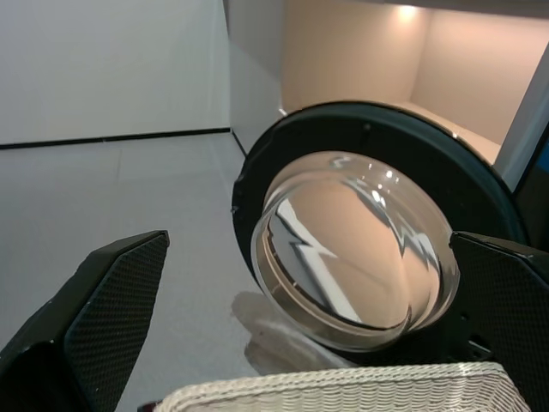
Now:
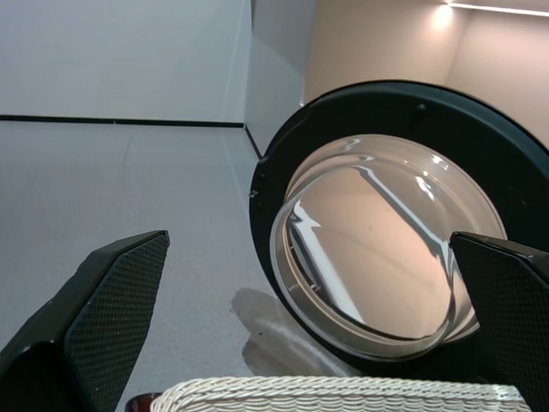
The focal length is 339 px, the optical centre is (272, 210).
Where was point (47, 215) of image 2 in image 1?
[49, 241]
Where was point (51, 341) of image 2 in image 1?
on the gripper
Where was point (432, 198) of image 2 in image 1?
[385, 208]
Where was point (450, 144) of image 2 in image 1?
[396, 157]
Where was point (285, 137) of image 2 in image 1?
[256, 157]
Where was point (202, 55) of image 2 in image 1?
[181, 66]
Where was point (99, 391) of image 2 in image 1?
on the gripper
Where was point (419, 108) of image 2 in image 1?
[365, 128]
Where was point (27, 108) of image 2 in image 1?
[17, 136]
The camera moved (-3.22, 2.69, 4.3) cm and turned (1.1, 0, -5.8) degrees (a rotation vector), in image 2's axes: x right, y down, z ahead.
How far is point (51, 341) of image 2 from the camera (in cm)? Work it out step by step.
Match in image 1: it moves with the camera, so can't triangulate
Estimated depth ≈ 5.8 cm
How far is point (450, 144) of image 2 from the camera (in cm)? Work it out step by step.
Match in image 1: (396, 157)
Lens distortion: small
With the camera's turn undone = (396, 157) rotated by (-1.1, 0, 5.8) degrees = (400, 176)
Shift in x = 400 - 450 = -50 px
Pixels from centre = 400 - 272 = 128 px
Depth = (focal length * move right - pixels from centre * move ahead) / shift = (339 * (-3.22) - 128 * 4.3) / (-50) = (-1091.58 - 550.4) / (-50) = -1641.98 / (-50) = 32.8 cm
